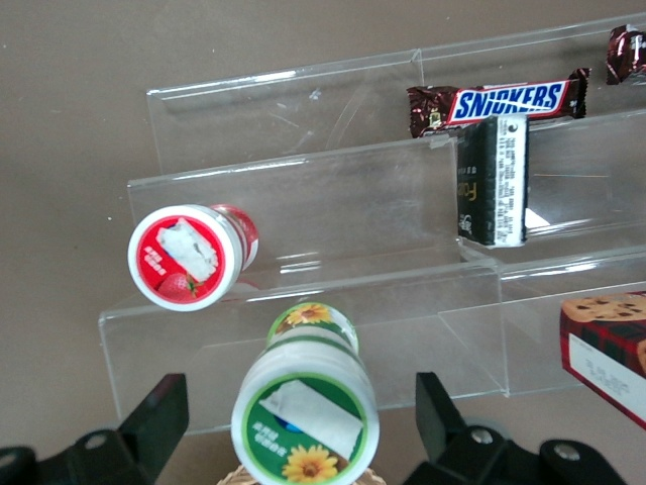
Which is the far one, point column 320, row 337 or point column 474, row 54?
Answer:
Point column 474, row 54.
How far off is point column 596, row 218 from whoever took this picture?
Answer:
0.360 metres.
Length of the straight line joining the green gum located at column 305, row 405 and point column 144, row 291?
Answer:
0.108 metres.
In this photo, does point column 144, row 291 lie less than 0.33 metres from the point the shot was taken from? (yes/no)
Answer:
Yes.
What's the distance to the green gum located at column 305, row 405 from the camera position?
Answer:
0.136 metres.
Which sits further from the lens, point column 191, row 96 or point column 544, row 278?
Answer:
Point column 191, row 96.
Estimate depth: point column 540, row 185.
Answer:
0.356 metres.
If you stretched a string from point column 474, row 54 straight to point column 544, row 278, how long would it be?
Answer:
0.210 metres.
